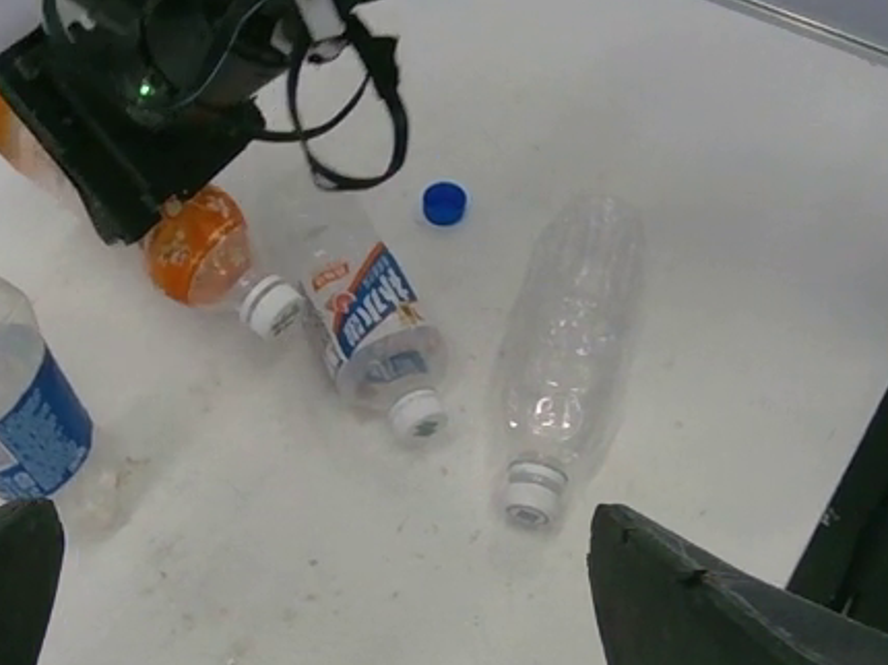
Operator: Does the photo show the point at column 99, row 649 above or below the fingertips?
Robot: In the photo, the point at column 99, row 649 is below the fingertips.
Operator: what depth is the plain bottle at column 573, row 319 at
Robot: I'd estimate 0.522 meters.
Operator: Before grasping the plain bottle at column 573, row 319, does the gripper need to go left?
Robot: no
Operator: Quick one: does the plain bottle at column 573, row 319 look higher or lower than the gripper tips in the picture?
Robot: The plain bottle at column 573, row 319 is higher in the picture.
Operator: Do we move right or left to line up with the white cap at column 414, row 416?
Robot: My answer: right.
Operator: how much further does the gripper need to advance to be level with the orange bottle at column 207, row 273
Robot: Approx. 0.297 meters.
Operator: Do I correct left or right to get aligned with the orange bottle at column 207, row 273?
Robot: Left, as far as I can tell.
